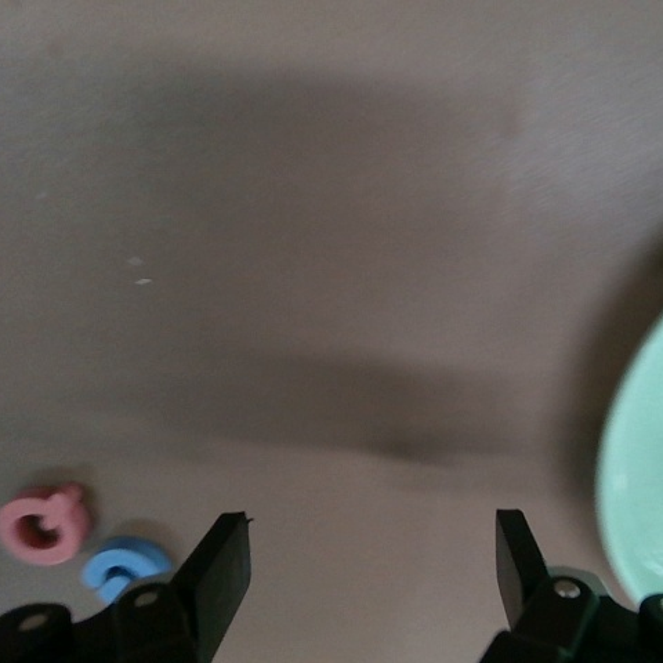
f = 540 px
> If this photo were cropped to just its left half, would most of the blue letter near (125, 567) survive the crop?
yes
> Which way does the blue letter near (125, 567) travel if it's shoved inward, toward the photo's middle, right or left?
right
